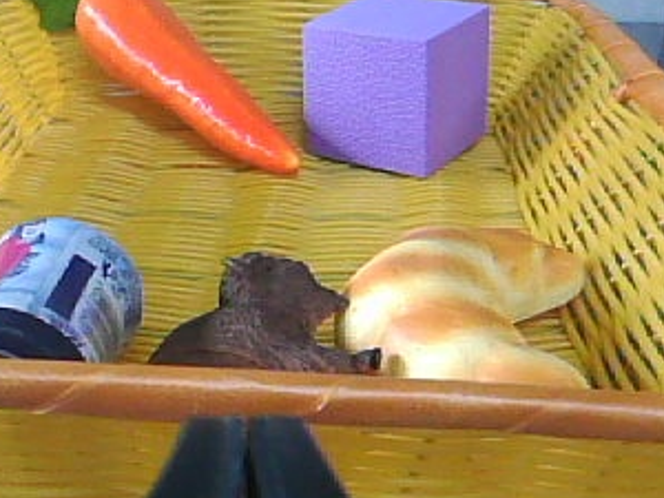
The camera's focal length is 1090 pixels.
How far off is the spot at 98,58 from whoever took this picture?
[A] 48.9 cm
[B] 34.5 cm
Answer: [A] 48.9 cm
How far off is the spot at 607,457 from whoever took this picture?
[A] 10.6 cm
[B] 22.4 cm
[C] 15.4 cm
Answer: [B] 22.4 cm
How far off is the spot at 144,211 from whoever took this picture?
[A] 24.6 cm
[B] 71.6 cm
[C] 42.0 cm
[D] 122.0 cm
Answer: [C] 42.0 cm
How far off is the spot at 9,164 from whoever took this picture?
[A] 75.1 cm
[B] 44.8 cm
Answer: [B] 44.8 cm
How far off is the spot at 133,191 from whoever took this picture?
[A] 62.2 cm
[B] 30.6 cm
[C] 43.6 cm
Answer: [C] 43.6 cm
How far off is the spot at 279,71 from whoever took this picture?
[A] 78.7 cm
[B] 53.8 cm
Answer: [B] 53.8 cm
